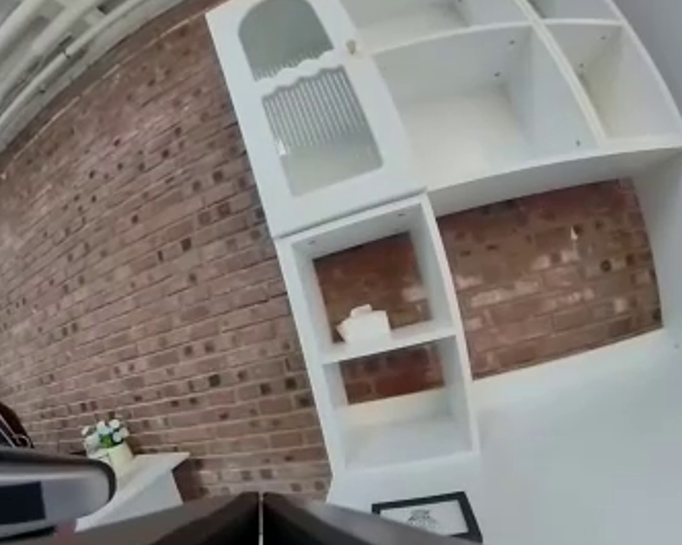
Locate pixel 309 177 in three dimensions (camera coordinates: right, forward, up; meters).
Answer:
(-0.057, 0.613, 0.185)

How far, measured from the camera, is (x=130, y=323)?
0.967 m

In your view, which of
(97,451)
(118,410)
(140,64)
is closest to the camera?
(97,451)

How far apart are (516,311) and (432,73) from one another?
65.1 centimetres

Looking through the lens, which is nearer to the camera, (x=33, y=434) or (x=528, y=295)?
(x=528, y=295)

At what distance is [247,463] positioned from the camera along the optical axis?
87.9 centimetres

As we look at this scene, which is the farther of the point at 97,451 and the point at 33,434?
the point at 33,434

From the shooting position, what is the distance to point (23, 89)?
103.9 centimetres

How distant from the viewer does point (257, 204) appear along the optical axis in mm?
960

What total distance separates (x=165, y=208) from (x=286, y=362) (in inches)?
27.14

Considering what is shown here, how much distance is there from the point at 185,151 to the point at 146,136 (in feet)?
0.702

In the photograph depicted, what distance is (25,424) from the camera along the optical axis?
982 mm

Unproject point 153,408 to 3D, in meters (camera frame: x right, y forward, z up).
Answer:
(-0.685, 0.927, -0.489)

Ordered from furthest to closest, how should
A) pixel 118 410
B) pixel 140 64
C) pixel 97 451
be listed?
pixel 140 64
pixel 118 410
pixel 97 451

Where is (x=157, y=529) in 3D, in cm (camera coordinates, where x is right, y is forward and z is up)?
(-4.6, 5.5, -6.8)

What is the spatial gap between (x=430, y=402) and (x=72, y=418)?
147.8 centimetres

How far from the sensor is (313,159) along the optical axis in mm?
617

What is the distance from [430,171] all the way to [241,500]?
0.883 metres

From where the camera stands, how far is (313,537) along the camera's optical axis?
0.208ft

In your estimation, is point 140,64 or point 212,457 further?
point 140,64

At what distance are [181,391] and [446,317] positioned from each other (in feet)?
2.879

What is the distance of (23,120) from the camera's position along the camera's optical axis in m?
1.152

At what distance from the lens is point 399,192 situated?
584mm
